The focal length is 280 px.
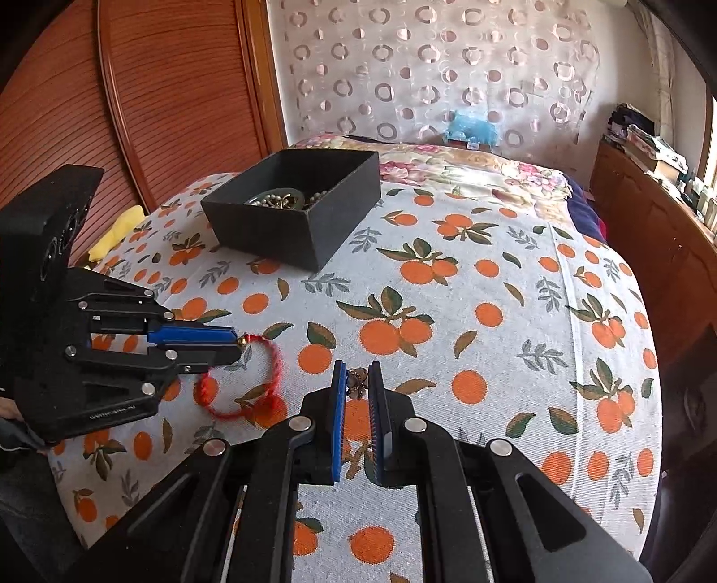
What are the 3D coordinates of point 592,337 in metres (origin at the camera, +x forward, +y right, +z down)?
(0.149, 0.175, 0.026)

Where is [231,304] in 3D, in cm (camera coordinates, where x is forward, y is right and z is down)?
(20.3, -9.9, 0.1)

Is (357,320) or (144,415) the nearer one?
(144,415)

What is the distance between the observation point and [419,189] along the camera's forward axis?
29.0 centimetres

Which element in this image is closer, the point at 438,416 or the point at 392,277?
the point at 438,416

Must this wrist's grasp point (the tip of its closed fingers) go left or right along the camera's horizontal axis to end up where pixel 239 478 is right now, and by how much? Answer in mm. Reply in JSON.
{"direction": "left", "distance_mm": 33}

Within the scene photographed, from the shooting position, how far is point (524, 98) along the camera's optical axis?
1.19 meters

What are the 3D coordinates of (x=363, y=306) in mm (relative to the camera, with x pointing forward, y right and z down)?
(189, 5, 2)

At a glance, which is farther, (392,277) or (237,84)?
(237,84)

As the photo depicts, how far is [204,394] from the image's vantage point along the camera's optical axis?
15.3cm

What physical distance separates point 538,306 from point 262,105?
145.1cm

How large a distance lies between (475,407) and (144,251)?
0.40 metres

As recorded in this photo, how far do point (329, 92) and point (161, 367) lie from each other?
224.3 cm

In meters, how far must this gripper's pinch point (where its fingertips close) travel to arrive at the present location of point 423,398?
0.04

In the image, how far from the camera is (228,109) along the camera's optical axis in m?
0.90

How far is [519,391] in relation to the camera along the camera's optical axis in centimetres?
13.7

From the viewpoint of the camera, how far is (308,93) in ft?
5.54

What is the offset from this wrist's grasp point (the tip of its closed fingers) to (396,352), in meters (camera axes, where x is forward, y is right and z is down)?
(0.035, 0.023, -0.007)

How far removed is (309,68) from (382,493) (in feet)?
7.78

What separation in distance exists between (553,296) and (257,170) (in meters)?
0.31

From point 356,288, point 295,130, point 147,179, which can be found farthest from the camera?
point 295,130

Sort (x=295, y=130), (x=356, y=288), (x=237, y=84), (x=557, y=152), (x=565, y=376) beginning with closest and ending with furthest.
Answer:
(x=565, y=376) < (x=356, y=288) < (x=237, y=84) < (x=557, y=152) < (x=295, y=130)

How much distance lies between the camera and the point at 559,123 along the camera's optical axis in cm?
116.8

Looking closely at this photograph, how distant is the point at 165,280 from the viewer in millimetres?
235

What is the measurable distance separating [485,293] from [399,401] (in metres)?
0.13

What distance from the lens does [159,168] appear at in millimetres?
713

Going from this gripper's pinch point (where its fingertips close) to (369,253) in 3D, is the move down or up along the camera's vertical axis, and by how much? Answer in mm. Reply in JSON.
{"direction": "up", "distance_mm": 77}
